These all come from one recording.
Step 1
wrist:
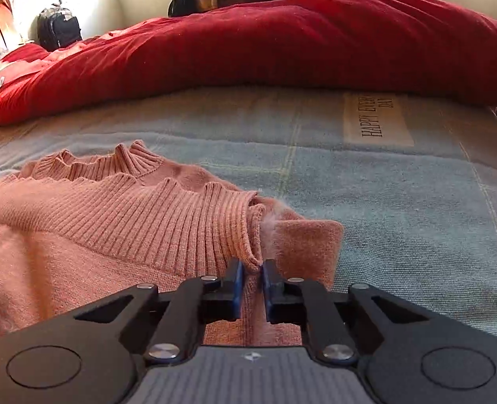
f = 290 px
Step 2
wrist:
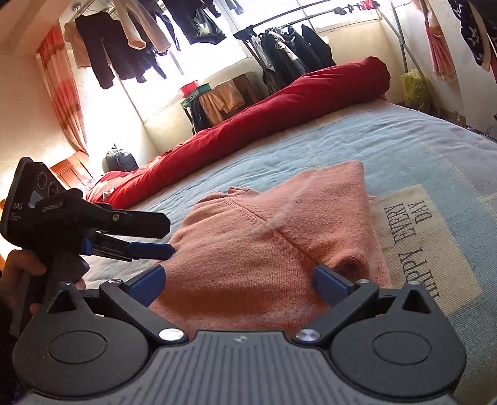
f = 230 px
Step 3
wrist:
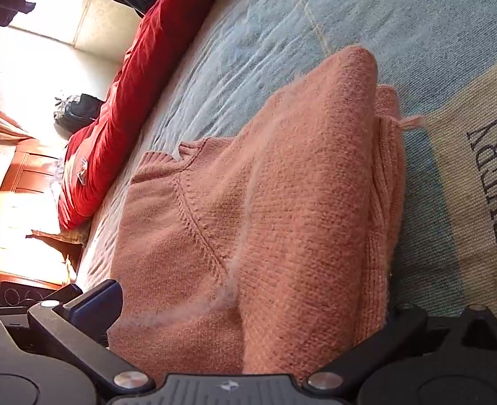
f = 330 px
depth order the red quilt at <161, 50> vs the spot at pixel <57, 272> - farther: the spot at pixel <57, 272>
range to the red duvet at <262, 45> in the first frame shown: 369 millimetres
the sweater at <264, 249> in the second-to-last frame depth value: 173 millimetres
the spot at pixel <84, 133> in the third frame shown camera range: 1454 millimetres
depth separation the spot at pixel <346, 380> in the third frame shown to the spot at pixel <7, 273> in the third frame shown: 1183 millimetres
